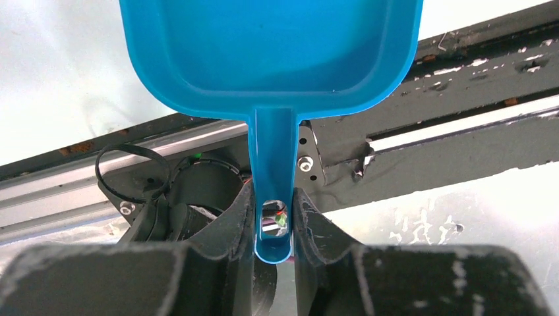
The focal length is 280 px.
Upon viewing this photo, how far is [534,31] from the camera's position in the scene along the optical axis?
0.206 metres

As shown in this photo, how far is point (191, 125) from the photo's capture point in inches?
9.67

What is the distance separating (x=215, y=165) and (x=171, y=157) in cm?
4.6

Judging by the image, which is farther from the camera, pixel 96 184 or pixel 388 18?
pixel 96 184

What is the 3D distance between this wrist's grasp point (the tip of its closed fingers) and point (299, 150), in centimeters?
10.2

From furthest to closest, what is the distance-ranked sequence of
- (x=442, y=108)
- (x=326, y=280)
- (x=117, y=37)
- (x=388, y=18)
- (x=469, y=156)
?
(x=469, y=156), (x=442, y=108), (x=117, y=37), (x=388, y=18), (x=326, y=280)

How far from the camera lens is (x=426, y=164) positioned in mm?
261

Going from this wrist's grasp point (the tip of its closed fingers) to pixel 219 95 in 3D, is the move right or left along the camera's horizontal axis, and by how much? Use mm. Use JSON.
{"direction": "left", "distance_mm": 26}

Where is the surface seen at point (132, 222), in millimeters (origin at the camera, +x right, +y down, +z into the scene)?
(-149, 63, 282)

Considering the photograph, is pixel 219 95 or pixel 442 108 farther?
pixel 442 108

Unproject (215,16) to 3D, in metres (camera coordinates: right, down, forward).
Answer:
(-0.029, -0.063, 0.123)

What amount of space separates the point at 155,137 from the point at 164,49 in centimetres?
14.3

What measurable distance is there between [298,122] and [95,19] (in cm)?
17.0

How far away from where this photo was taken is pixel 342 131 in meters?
0.242

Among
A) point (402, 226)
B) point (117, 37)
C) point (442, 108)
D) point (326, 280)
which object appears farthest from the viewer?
point (402, 226)

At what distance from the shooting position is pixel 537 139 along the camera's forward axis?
0.248m

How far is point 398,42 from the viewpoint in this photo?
11.5 centimetres

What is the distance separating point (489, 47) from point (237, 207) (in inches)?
8.93

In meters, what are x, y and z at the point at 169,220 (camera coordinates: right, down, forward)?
(-0.061, 0.034, 0.155)

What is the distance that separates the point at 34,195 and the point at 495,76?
421 millimetres

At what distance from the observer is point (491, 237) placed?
32.1 cm

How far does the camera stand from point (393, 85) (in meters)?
0.115

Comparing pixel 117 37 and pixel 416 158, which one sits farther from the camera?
pixel 416 158

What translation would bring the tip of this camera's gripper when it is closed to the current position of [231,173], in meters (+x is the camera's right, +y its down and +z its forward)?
(-0.040, -0.006, 0.087)

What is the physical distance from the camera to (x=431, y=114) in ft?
0.773

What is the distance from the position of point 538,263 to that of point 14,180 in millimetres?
587

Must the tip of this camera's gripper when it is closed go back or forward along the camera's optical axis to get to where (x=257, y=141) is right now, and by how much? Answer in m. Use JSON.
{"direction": "back", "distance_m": 0.028}
